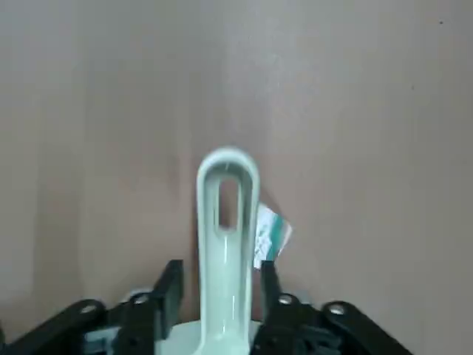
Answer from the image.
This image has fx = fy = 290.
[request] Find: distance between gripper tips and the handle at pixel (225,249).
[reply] About 14 mm
